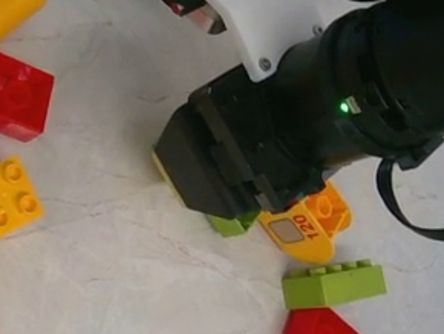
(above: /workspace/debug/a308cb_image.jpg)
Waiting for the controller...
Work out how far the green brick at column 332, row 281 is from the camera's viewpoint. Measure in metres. ~0.39 m.
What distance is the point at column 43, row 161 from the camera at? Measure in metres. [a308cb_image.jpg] ~0.30 m.
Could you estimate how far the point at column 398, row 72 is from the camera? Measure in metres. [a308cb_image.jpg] ~0.22 m.
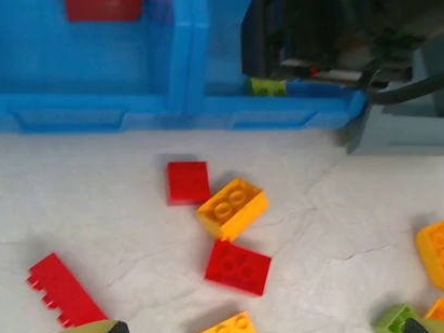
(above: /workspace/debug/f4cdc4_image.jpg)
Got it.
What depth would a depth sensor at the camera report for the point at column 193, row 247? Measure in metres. ~0.34 m.
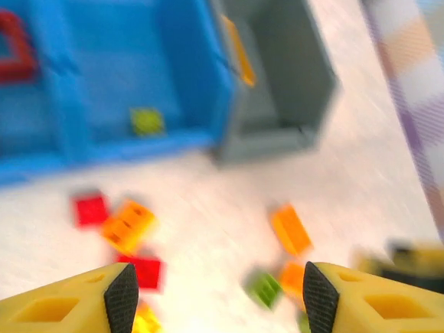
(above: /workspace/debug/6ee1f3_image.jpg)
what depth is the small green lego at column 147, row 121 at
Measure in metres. ~0.35 m.
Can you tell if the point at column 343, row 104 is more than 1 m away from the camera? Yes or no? No.
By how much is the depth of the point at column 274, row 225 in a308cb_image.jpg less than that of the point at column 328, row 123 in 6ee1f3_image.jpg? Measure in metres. 0.13 m.
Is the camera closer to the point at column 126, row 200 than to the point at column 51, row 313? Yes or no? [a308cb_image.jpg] No.
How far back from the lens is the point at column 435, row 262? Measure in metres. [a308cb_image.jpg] ~0.53 m.
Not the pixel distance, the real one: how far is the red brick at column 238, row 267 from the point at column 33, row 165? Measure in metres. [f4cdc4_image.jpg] ~0.17 m.
